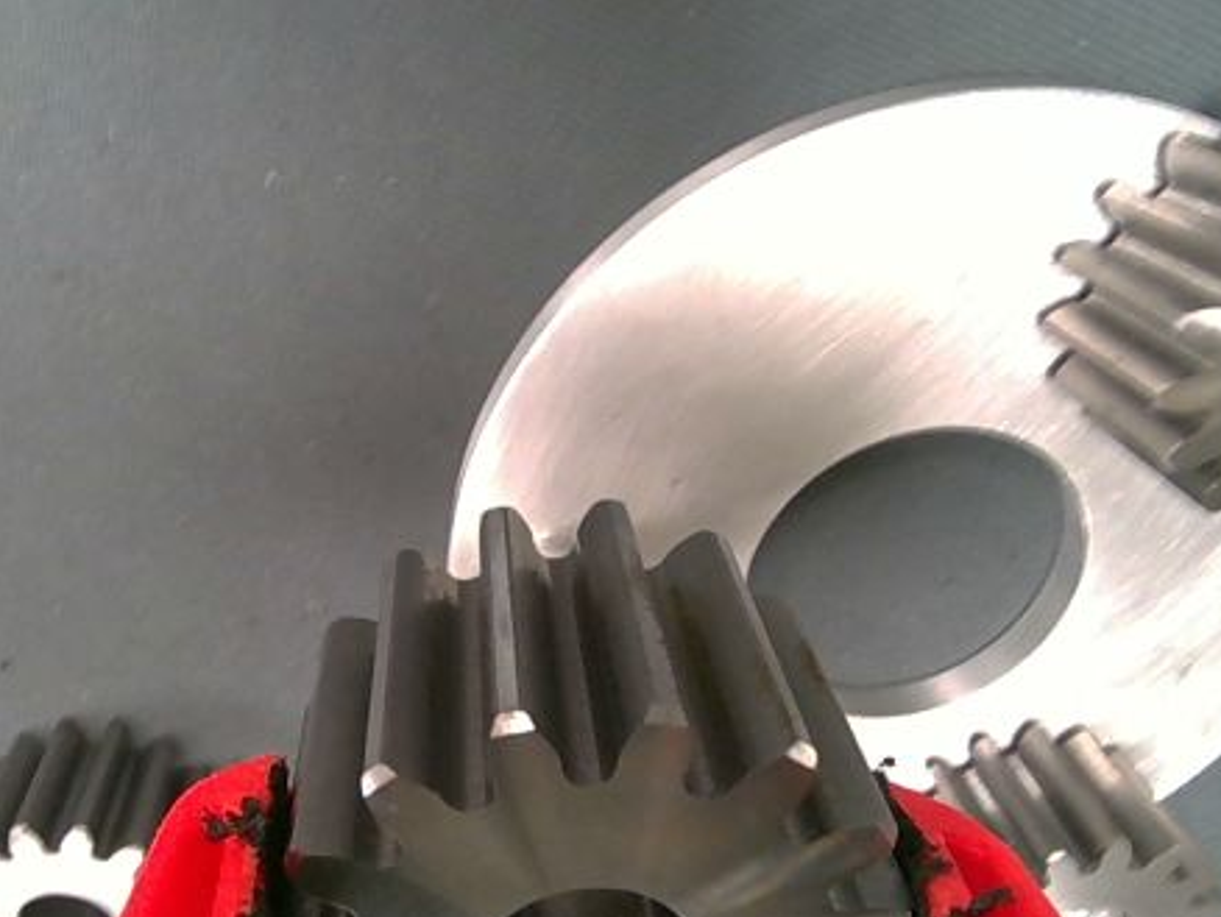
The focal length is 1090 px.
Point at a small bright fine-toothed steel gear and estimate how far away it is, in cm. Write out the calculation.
Location: (1197, 330)
Edges: (1188, 135), (1188, 491)
Size in pixels = 491 − 135 = 356 px
True size ≈ 4.4 cm
Distance from the camera = focal length × true size ÷ size in pixels = 1090 × 4.4 ÷ 356 = 13.5 cm
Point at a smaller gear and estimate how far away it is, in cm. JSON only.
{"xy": [43, 854], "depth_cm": 16.5}
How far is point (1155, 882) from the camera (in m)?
0.160
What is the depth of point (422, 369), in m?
0.154
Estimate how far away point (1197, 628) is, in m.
0.170
